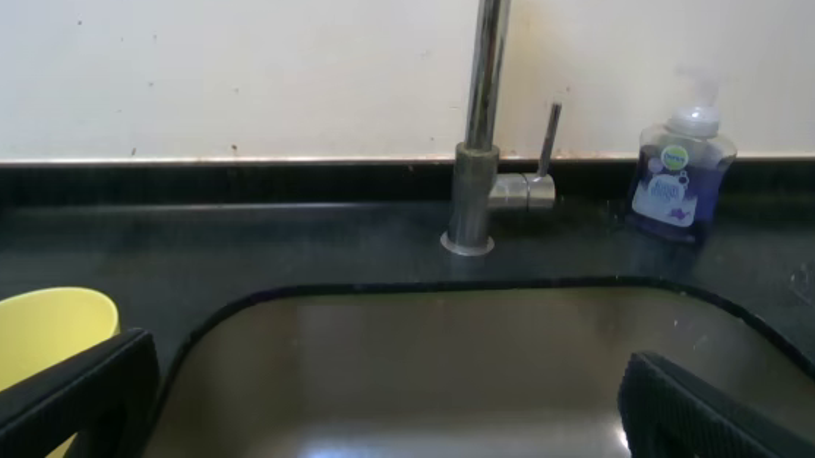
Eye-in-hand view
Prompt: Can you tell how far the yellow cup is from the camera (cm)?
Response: 23.7 cm

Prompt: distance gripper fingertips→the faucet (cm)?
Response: 30.1 cm

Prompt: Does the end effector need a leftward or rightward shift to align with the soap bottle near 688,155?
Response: Right

